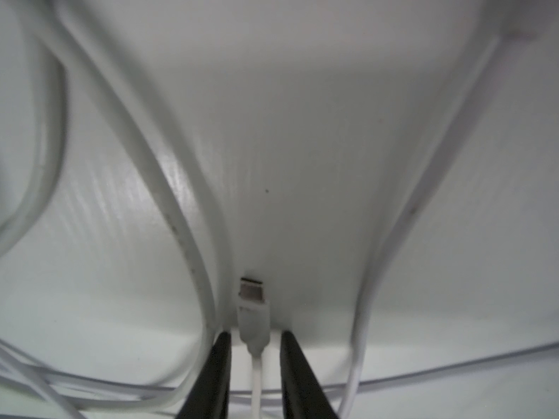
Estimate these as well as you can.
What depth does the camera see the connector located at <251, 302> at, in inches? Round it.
Around 3 in.
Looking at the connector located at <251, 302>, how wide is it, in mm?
Around 11 mm.
